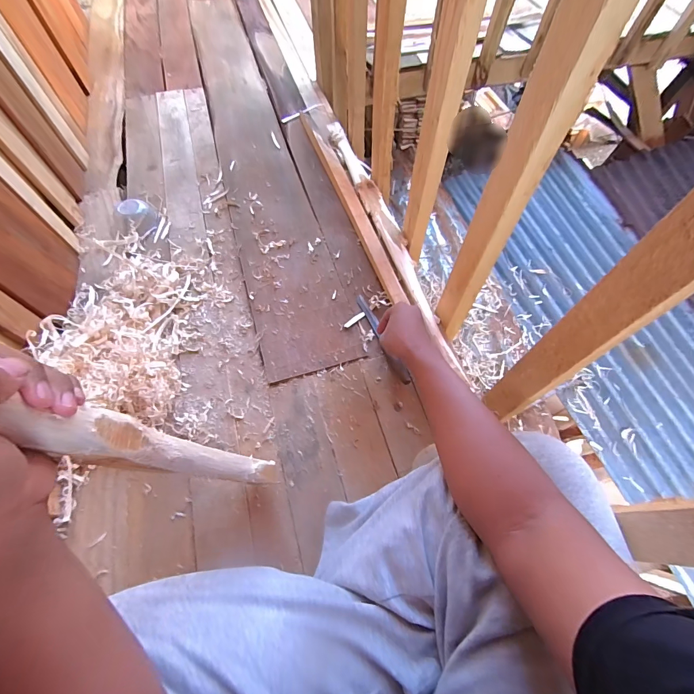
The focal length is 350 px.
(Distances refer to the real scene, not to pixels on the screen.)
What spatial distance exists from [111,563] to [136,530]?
0.05 metres

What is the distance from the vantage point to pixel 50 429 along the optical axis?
0.20 metres

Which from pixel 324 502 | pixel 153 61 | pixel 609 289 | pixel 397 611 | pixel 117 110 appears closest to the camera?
pixel 609 289

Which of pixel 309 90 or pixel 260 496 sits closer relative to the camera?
pixel 260 496

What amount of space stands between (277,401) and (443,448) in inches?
12.54

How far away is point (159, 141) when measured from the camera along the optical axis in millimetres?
969

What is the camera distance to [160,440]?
0.30 meters

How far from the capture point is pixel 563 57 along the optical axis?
310 millimetres

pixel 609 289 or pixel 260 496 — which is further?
pixel 260 496

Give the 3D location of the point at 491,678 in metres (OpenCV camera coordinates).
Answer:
(0.133, 0.304, 0.319)

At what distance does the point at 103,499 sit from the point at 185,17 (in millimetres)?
1675

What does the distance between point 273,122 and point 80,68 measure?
639 mm

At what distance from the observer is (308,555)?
0.51m

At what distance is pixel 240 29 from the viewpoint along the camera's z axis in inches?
49.43

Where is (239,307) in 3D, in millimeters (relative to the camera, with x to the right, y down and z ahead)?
(-218, -80, 707)

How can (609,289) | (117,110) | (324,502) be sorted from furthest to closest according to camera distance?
(117,110)
(324,502)
(609,289)

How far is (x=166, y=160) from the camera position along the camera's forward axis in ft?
3.05

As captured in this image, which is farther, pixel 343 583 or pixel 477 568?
pixel 343 583

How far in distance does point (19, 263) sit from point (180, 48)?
1.06 meters

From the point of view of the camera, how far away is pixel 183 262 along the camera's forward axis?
75.1cm

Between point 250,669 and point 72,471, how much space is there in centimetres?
43.4

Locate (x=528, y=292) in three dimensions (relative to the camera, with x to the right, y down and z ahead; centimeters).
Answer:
(68.8, -20.8, 131.7)

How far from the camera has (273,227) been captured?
0.80 metres
